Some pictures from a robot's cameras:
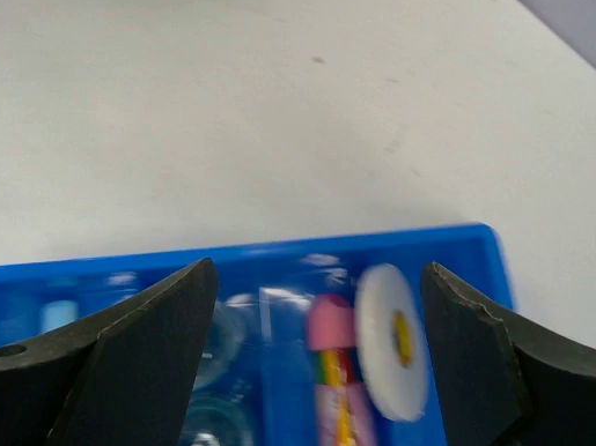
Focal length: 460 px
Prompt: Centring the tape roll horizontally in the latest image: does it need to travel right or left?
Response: Left

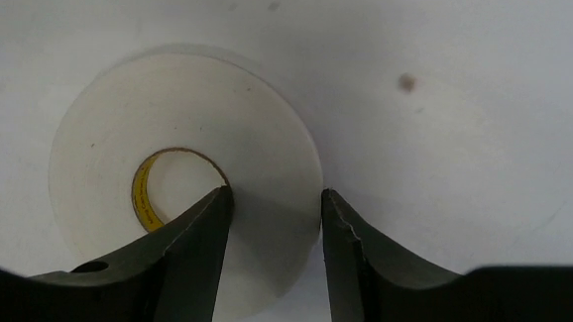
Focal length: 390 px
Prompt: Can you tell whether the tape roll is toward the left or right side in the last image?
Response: Left

